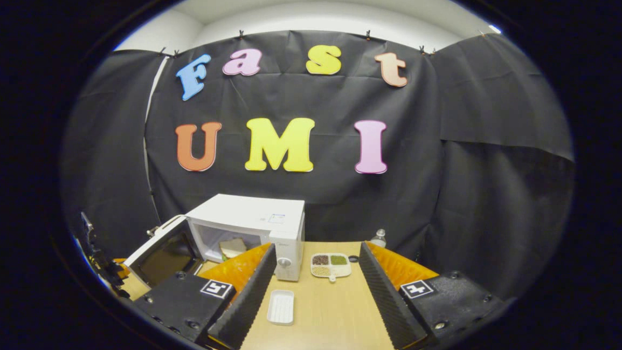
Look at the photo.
1. Give the depth of the divided white dish at (x=330, y=265) relative to the camera.
Options: 621 mm | 401 mm
621 mm
2. Now find how far the divided white dish at (x=330, y=265) is from the white rectangular tray at (x=281, y=307).
Options: 302 mm | 189 mm
302 mm
3. So how far away from us is the white rectangular tray at (x=281, y=307) in this picture?
Options: 575 mm | 376 mm
376 mm
4. Less than 1000 mm between the lens and the spot at pixel (x=330, y=99)?
Options: Yes | No
Yes
